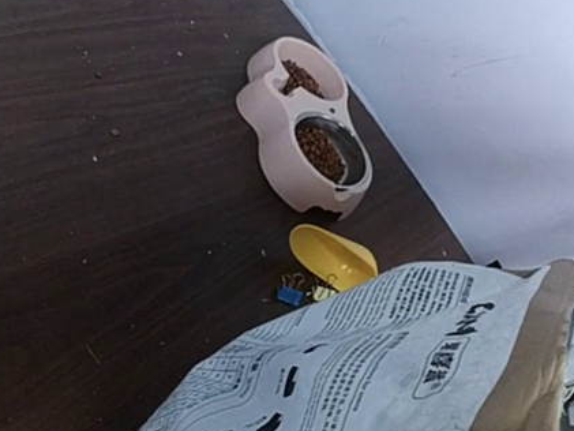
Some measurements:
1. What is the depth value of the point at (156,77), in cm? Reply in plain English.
Seen from the camera, the point at (156,77) lies at a depth of 54.3 centimeters.
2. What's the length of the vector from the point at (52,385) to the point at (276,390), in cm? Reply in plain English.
The 3D distance between the point at (52,385) and the point at (276,390) comes to 20.1 centimeters.
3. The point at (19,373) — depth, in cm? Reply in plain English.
Looking through the camera, the point at (19,373) is about 30.1 centimeters away.
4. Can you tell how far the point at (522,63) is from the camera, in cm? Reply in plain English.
The point at (522,63) sits 66.1 centimeters from the camera.
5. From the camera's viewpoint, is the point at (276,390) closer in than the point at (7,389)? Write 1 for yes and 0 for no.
1
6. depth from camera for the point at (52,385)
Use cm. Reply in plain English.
From where the picture was taken, the point at (52,385) is about 31.2 centimeters away.
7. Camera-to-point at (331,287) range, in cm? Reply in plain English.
The distance between the camera and the point at (331,287) comes out to 52.9 centimeters.
